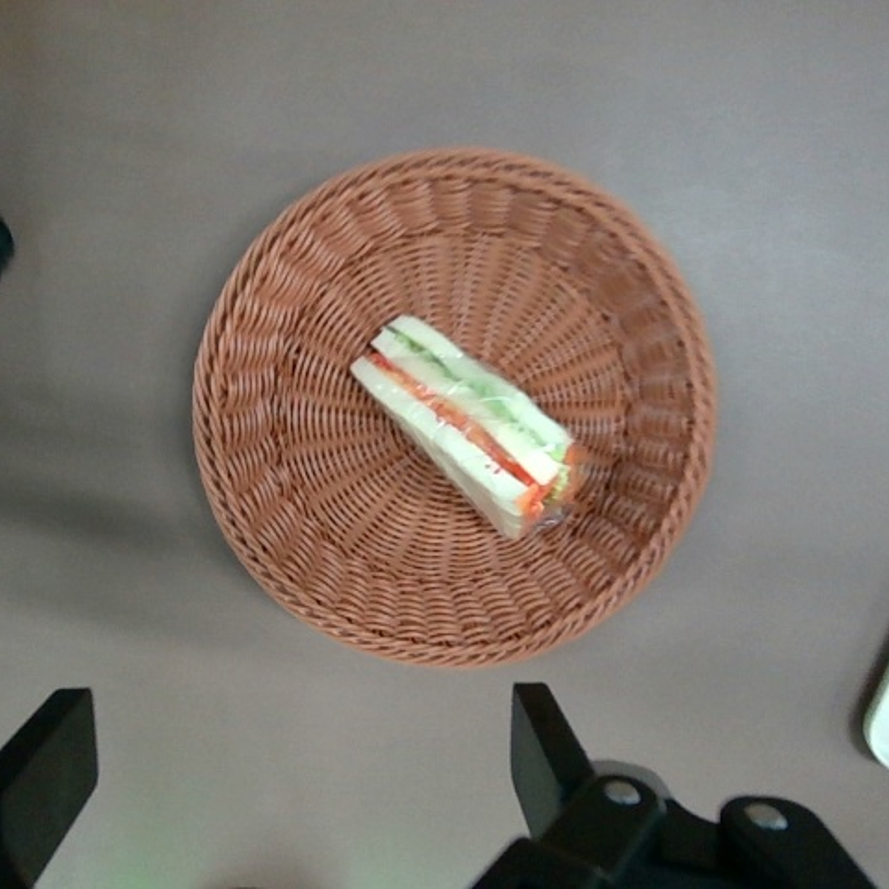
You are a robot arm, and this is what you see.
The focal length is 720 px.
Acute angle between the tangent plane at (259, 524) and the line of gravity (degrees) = 25°
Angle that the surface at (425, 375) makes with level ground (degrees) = 50°
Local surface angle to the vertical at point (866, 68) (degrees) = 90°
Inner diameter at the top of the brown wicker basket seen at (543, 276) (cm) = 27.3 cm
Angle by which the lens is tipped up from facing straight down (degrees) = 12°
